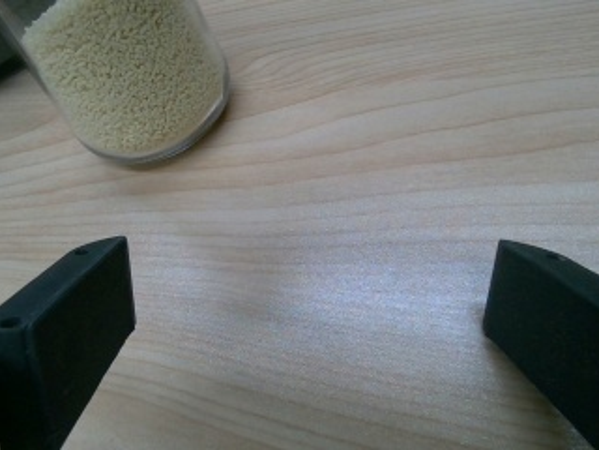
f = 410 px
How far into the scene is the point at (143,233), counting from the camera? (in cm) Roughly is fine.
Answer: 15 centimetres
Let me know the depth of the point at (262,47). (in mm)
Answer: 200 millimetres
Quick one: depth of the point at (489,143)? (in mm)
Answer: 141 millimetres
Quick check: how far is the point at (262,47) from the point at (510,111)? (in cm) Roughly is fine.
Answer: 12 centimetres
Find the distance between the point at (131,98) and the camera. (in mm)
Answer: 137 millimetres
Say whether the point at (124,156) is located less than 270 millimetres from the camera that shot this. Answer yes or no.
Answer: Yes
